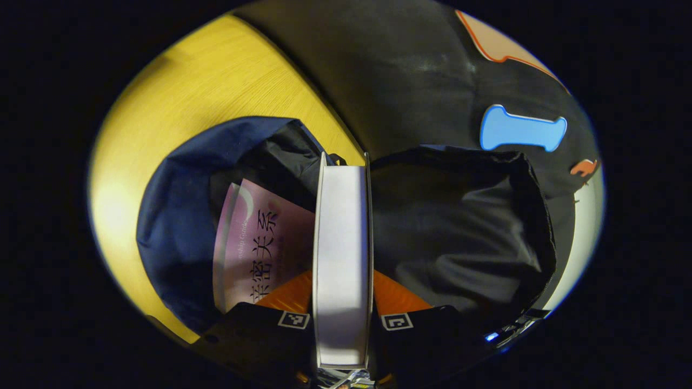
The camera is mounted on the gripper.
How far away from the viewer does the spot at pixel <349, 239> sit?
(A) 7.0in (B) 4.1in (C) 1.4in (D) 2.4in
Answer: (B)
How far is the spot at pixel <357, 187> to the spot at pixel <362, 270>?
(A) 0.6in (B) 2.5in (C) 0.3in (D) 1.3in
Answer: (B)
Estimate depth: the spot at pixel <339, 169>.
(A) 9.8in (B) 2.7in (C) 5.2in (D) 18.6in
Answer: (C)
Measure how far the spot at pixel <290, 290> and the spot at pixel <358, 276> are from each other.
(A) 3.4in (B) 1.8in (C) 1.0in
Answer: (B)
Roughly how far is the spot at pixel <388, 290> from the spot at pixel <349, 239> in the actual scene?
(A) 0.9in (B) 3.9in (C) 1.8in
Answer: (C)
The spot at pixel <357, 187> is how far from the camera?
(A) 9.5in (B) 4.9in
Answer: (B)
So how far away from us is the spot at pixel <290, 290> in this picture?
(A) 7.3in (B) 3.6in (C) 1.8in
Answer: (B)
